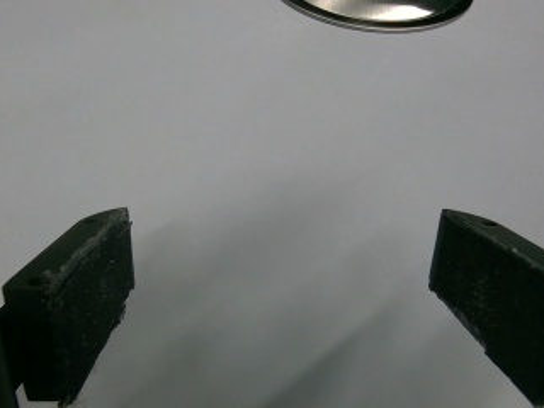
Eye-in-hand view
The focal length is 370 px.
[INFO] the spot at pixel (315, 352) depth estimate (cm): 13
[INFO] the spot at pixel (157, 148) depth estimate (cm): 18
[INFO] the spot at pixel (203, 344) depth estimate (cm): 13
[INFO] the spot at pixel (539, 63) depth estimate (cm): 23
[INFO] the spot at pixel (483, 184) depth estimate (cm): 18
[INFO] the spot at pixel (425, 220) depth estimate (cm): 16
